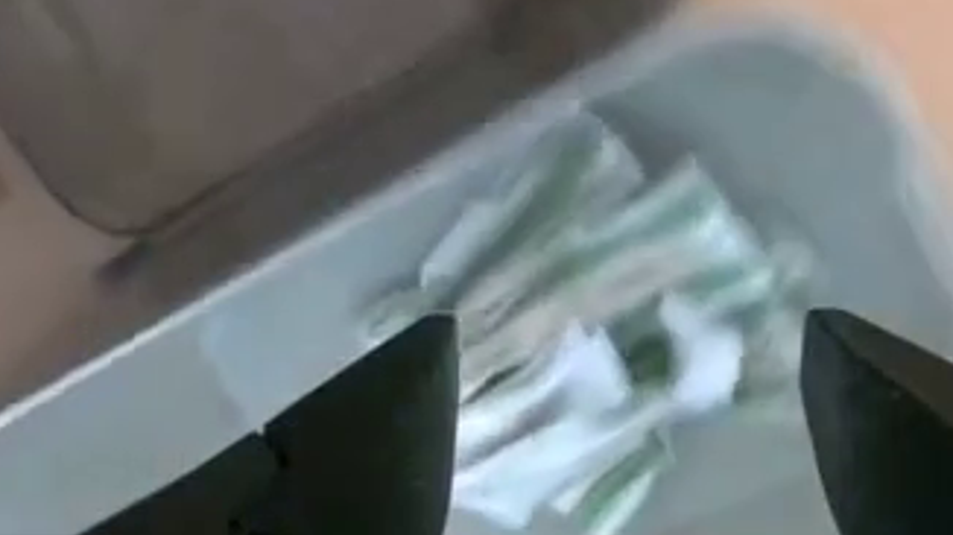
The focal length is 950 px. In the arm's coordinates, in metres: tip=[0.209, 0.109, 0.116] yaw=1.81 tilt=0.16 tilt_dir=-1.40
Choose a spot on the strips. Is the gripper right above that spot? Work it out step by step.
Strips: pixel (591, 343)
Where the gripper would land: (661, 97)
Offset right in the image ≈ -0.013 m
Offset up in the image ≈ -0.060 m
Image right, in the arm's axes = (cos(yaw), sin(yaw)) = (cos(1.81), sin(1.81)) = (-0.237, 0.972)
Image up, in the arm's axes = (-sin(yaw), cos(yaw)) = (-0.972, -0.237)
Move = offset right × image right + offset up × image up = -0.013 × (-0.237, 0.972) + (-0.060) × (-0.972, -0.237) = (0.061, 0.002) m
New position = tip + move = (0.209, 0.109) + (0.061, 0.002) = (0.270, 0.111) m
Distance to move = √(0.061² + 0.002²) = 0.061 m
Lined up (within 0.02 m)? 0.061 ≥ 0.02, so no
